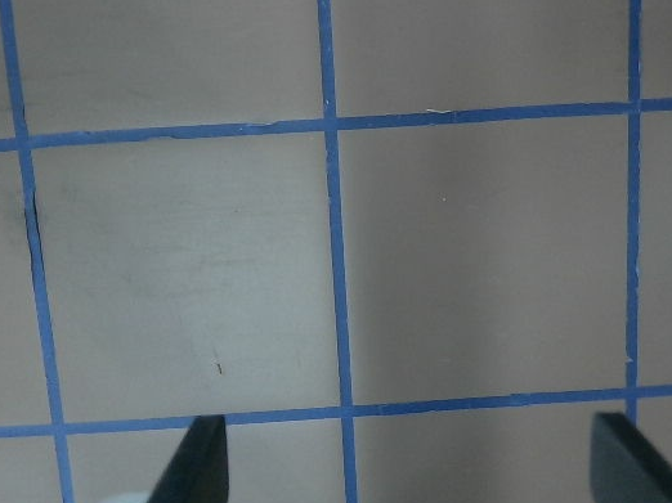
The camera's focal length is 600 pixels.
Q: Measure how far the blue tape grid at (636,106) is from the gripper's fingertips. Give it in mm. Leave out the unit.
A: 400
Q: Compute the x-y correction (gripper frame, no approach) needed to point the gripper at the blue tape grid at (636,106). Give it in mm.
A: 207 right and 110 up
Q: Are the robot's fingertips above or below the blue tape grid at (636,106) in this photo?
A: below
